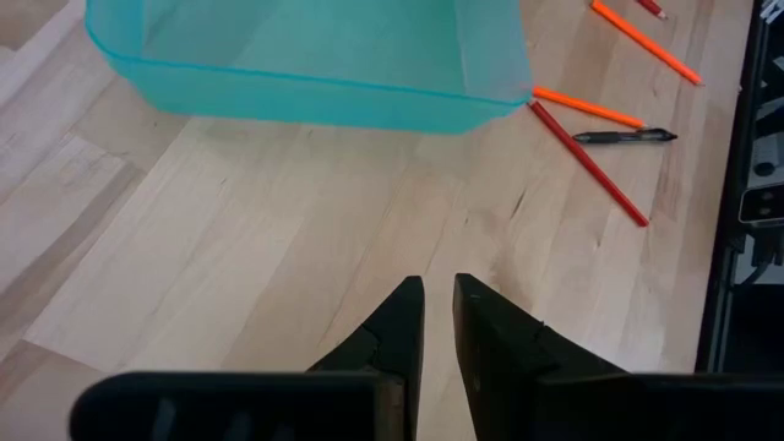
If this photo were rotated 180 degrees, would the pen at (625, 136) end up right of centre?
no
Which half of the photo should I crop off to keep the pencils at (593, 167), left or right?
left
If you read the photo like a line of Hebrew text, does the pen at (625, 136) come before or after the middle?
before
